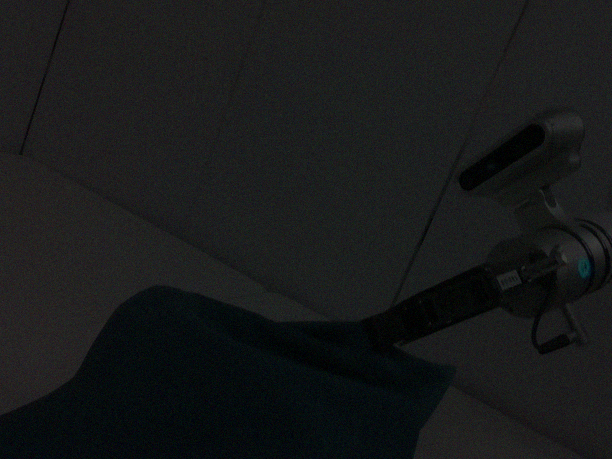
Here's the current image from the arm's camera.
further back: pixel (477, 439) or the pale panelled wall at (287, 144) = pale panelled wall at (287, 144)
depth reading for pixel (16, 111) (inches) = 43.2
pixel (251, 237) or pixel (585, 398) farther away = pixel (251, 237)
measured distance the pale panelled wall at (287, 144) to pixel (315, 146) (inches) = 1.9
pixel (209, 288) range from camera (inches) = 31.8
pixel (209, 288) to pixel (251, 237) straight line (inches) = 6.5
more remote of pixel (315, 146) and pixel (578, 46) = pixel (315, 146)
